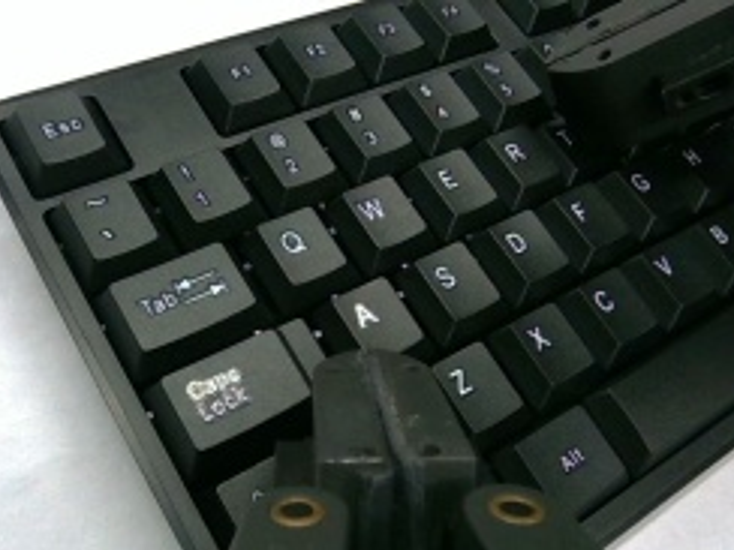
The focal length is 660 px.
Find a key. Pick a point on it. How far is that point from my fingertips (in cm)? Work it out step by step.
Where the fingertips would meet: at (368, 404), depth ≈ 11.4 cm
Key: at (181, 308), depth ≈ 11.1 cm
Ahead = object depth − fingertip depth = 11.1 − 11.4 = -0.3 cm
Right of the fingertips ≈ -3.2 cm
Down from the fingertips ≈ -1.7 cm
Distance = √(ahead² + right² + down²) = √((-0.3)² + (-3.2)² + (-1.7)²) = 3.6 cm
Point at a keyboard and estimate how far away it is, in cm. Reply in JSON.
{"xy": [320, 187], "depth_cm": 12.8}
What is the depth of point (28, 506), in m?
0.113
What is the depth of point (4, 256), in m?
0.131
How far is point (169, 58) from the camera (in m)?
0.136
